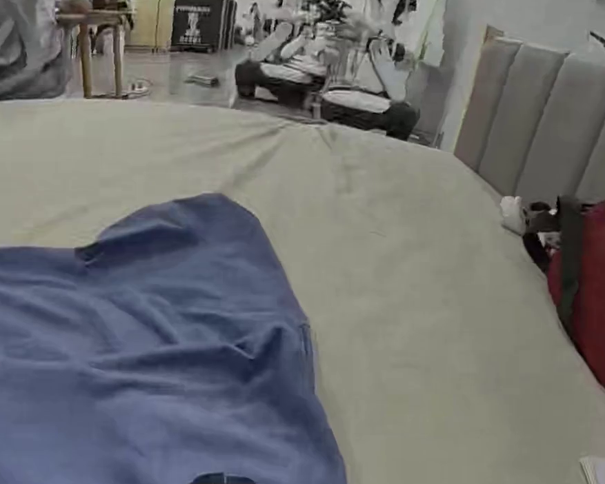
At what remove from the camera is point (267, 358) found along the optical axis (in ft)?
0.823

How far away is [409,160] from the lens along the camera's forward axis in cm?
85.8

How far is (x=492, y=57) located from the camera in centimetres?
85.7

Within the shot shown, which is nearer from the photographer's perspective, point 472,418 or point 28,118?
point 472,418

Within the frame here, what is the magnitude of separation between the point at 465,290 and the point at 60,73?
1.690 m

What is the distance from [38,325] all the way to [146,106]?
0.771 metres

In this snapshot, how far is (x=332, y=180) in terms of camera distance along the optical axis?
2.050 feet

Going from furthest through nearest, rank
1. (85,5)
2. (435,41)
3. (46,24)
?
1. (435,41)
2. (85,5)
3. (46,24)

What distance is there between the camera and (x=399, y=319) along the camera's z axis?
35.6 cm

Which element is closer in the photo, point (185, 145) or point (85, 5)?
point (185, 145)

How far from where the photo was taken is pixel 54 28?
4.150ft

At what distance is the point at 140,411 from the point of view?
19.8cm

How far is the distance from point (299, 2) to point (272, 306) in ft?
11.802

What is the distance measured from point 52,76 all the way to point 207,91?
100.16 inches

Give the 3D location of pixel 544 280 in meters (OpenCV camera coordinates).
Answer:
(0.356, 0.042, 0.513)

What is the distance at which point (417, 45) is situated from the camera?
3020 mm

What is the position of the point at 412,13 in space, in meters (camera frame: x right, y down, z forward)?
(0.877, -1.726, 2.640)

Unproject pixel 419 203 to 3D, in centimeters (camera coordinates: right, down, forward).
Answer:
(19.0, -6.5, 63.2)

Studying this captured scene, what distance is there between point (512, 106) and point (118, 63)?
2.266m

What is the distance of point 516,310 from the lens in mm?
423

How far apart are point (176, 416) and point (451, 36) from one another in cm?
349.7

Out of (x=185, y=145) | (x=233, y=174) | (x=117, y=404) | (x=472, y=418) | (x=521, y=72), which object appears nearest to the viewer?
(x=117, y=404)

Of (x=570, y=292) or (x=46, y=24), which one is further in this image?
(x=46, y=24)
